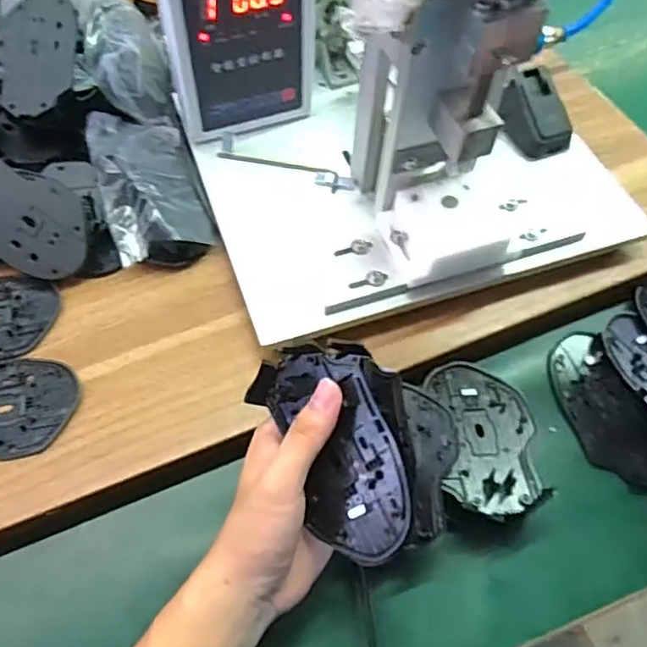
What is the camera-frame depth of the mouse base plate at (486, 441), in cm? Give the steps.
Opposite edges: (465, 362), (505, 521)
Real size across the line of sight ≈ 11.1 cm
Size in pixels = √((505 - 465)² + (521 - 362)²) = 164 px
Focal length ≈ 610 px
Distance = focal length · real size / size in pixels = 610 · 11.1 / 164 = 41.3 cm
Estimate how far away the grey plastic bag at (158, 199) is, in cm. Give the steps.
Opposite edges: (114, 116), (164, 262)
Real size across the line of sight ≈ 12.7 cm
Size in pixels = √((164 - 114)² + (262 - 116)²) = 154 px
Distance = focal length · real size / size in pixels = 610 · 12.7 / 154 = 50.3 cm
